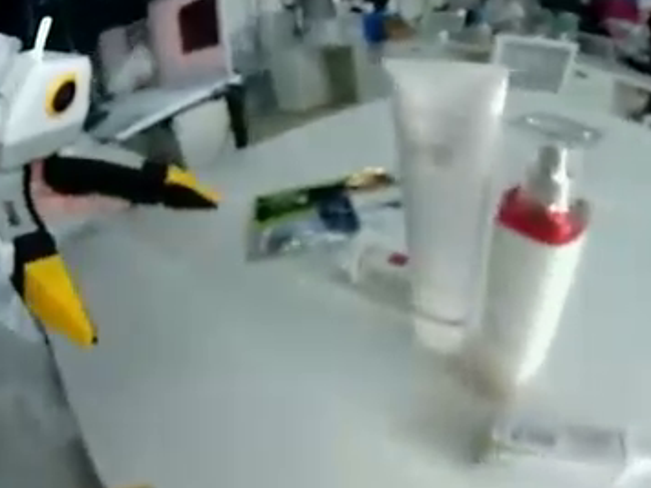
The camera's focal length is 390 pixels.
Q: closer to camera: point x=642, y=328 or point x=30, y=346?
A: Point x=642, y=328.
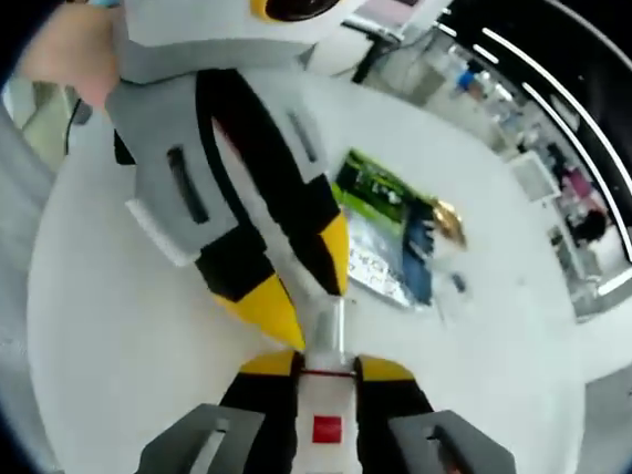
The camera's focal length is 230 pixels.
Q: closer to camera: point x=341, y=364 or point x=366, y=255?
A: Point x=341, y=364.
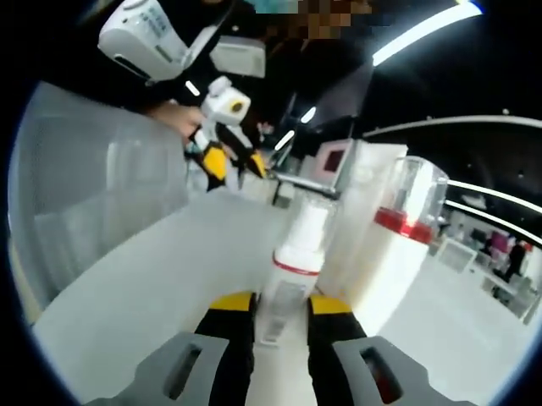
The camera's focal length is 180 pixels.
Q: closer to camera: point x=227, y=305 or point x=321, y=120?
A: Point x=227, y=305.
